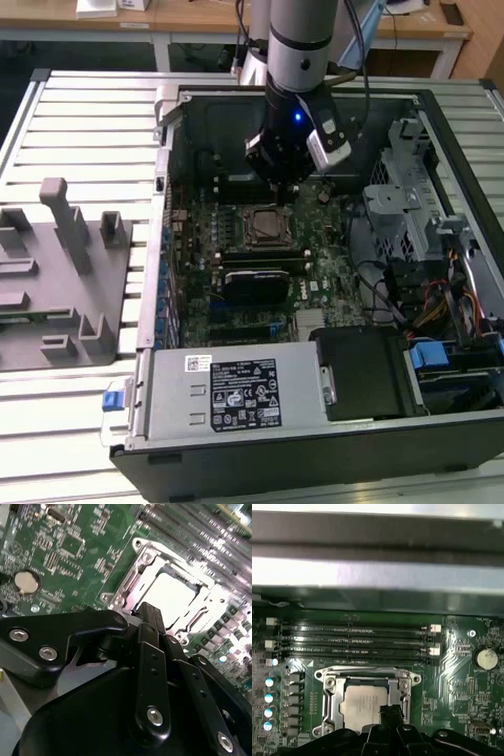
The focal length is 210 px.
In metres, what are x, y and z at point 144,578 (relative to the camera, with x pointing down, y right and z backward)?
(-0.044, 0.015, -0.177)

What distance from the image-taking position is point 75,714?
2.40 inches

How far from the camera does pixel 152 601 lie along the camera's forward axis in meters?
0.19

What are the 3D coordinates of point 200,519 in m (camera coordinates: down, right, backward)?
(-0.084, 0.056, -0.155)

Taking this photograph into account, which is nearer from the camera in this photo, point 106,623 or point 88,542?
point 106,623

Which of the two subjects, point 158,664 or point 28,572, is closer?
point 158,664

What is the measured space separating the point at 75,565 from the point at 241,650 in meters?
0.19

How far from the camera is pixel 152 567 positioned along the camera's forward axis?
0.17m

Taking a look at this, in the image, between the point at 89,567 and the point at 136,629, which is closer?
the point at 136,629

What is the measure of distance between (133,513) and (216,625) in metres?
0.13

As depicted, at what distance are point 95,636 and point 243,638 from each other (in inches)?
6.57

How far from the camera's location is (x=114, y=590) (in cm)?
19.0

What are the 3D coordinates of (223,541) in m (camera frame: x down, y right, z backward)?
(-0.071, 0.078, -0.163)

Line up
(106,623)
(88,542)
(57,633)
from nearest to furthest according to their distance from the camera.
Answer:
1. (57,633)
2. (106,623)
3. (88,542)

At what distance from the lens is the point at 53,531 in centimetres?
16.7

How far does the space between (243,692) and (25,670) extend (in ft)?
0.85

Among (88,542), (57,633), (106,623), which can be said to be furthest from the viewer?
(88,542)

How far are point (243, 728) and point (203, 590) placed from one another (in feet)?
0.41

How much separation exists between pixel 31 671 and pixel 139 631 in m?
0.06

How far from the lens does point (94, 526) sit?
16.4 centimetres

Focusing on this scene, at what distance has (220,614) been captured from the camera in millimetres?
199

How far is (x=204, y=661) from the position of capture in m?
0.12

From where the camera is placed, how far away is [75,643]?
9.1 centimetres
